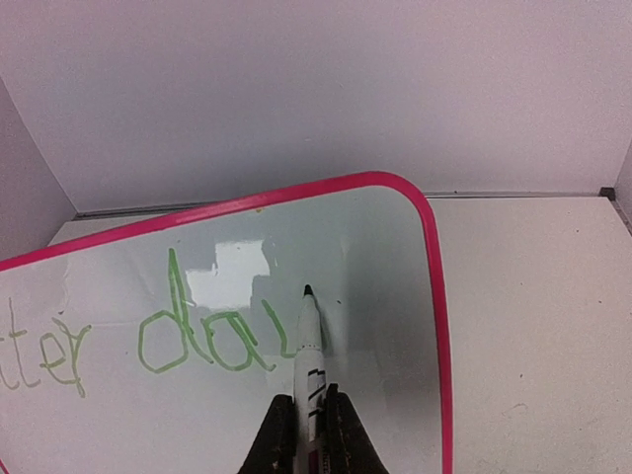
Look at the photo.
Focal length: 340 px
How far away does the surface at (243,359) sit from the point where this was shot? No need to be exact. I'd estimate 14 centimeters.
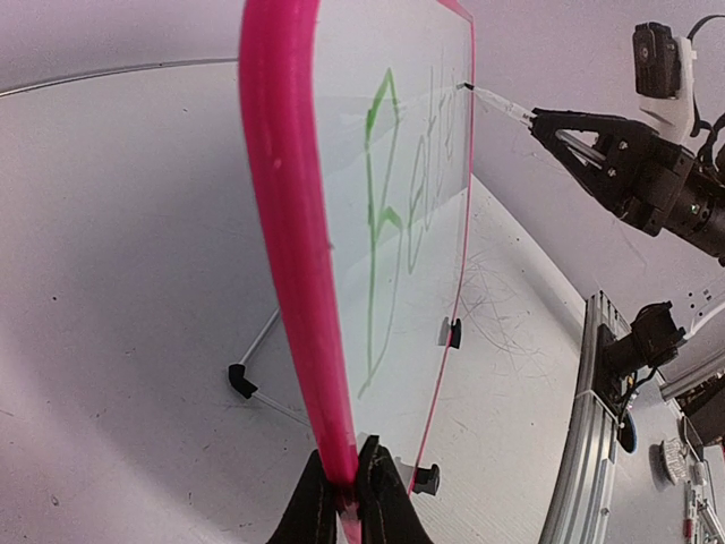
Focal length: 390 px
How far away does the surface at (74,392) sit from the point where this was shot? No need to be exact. I'd estimate 19 centimeters.
